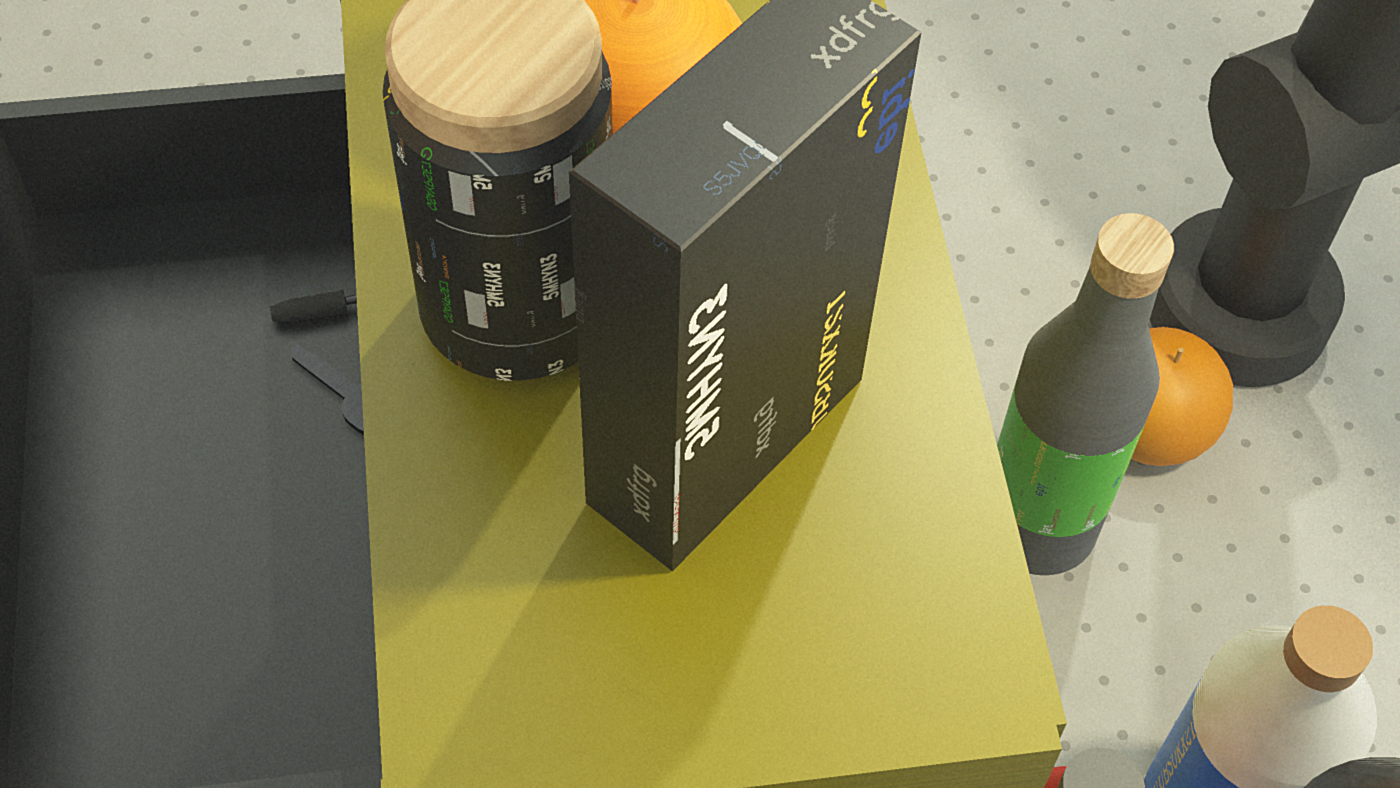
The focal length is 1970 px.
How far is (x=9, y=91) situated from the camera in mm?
1113

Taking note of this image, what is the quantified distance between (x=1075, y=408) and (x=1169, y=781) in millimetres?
164

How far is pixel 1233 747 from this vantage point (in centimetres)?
77.4

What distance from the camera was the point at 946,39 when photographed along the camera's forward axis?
115.1 centimetres

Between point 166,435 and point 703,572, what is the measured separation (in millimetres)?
245

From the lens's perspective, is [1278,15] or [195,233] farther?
[1278,15]

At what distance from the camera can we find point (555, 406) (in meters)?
0.653

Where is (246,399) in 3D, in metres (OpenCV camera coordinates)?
(-0.175, 0.002, 0.760)

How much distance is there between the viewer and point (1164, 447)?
960 millimetres

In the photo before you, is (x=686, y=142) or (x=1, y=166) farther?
(x=1, y=166)

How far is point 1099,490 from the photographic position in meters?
0.898

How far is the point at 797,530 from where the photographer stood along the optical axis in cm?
63.0

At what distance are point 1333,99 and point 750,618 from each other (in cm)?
41.4

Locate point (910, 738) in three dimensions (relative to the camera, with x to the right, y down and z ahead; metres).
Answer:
(0.063, 0.104, 0.593)

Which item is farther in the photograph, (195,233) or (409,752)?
(195,233)

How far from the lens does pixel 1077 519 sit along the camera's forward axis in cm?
91.8

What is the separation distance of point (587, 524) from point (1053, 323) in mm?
298
